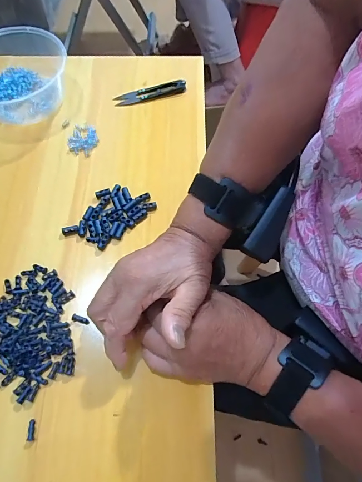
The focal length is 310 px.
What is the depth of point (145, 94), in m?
0.442
